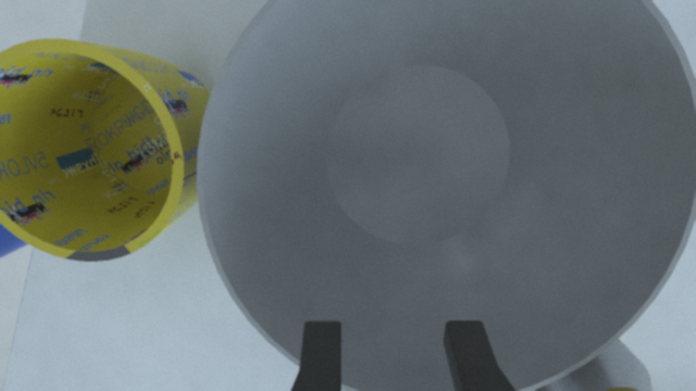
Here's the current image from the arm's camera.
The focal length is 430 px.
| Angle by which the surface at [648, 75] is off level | 82 degrees |
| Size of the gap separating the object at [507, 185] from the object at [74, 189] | 0.7 cm |
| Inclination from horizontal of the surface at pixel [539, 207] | 50 degrees |
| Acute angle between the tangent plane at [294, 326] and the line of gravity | 8 degrees |
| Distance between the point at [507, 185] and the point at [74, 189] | 20.3 cm |
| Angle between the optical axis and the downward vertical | 15 degrees |
